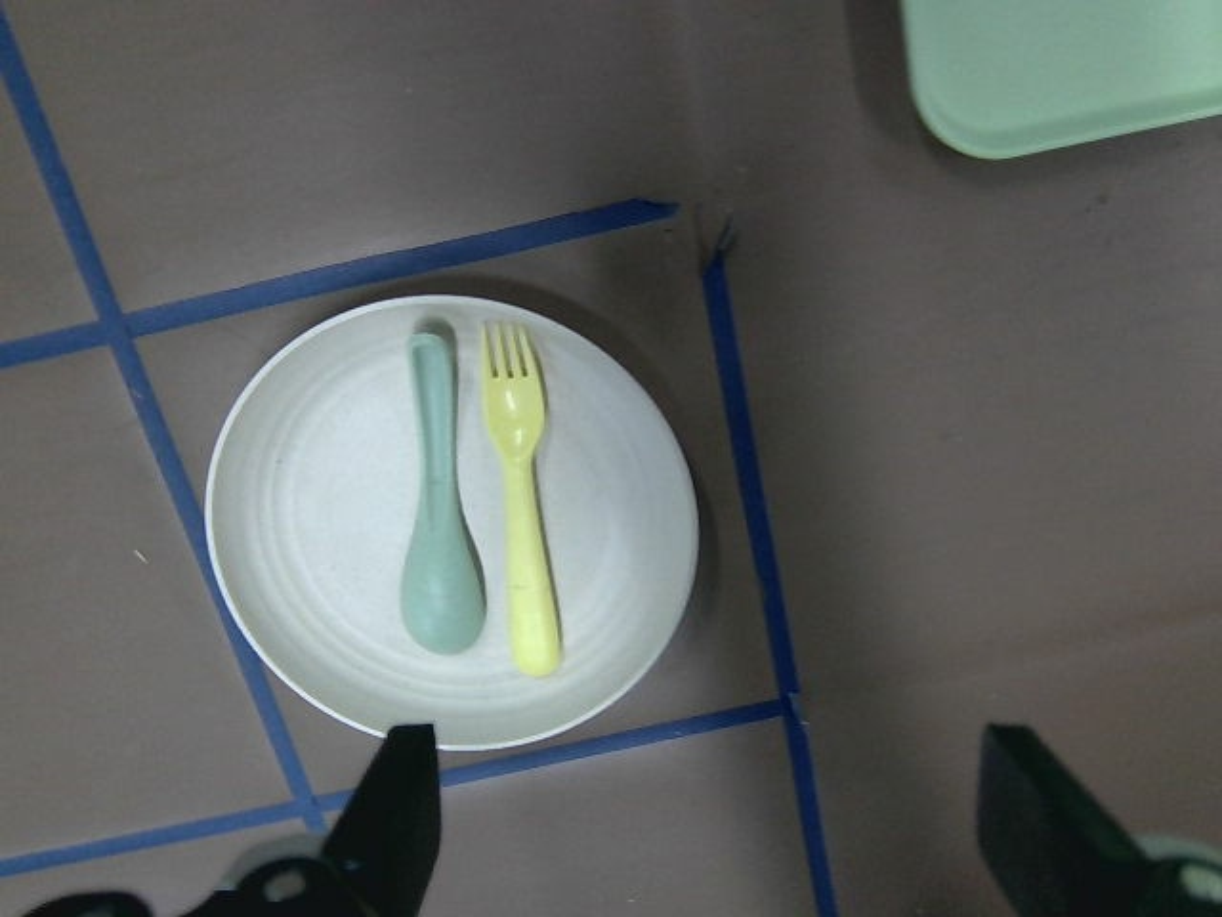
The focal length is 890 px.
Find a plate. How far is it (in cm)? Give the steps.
Position in the image: (316, 467)
Edge pixels: (209, 473), (694, 568)
Size in the image = sqrt((694 - 209)**2 + (568 - 473)**2) = 494 px
Real size ~ 20.8 cm
Distance from the camera = focal length * real size / size in the image = 890 * 20.8 / 494 = 37.5 cm
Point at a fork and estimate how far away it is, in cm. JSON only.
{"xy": [516, 411], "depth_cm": 36.6}
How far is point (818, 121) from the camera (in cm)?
35.0
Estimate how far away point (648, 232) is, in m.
0.362
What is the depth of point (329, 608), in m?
0.403
